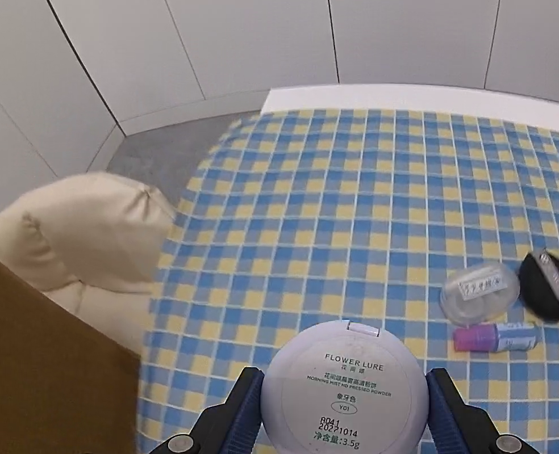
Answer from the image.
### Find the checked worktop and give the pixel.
(344, 188)

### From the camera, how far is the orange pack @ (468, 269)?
I'd need a view that shows the orange pack, and this one doesn't.

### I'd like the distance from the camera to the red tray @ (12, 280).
I don't see the red tray anywhere in the frame.

